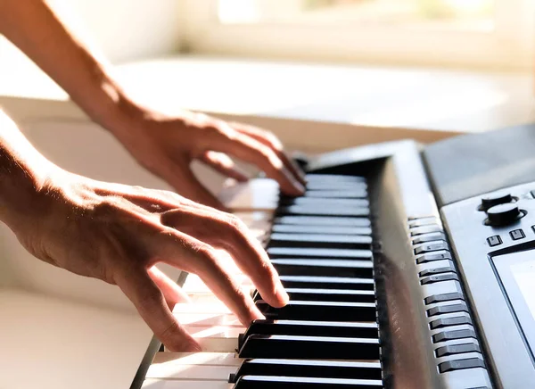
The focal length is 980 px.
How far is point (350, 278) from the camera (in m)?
0.66
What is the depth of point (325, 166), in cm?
85.2
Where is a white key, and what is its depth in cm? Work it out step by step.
Location: (191, 372)
Opposite edges: (147, 372), (235, 371)
Span in the image = sqrt((235 - 147)^2 + (372 - 371)^2) = 88 px
Physical span ≈ 5.2 cm
Depth = focal length * physical span / span in the image = 980 * 5.2 / 88 = 57.9 cm
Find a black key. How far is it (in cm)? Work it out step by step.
Location: (309, 369)
Opposite edges: (238, 369), (379, 369)
Span in the image = 379 - 238 = 141 px
Physical span ≈ 8.1 cm
Depth = focal length * physical span / span in the image = 980 * 8.1 / 141 = 56.3 cm
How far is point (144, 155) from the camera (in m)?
0.85
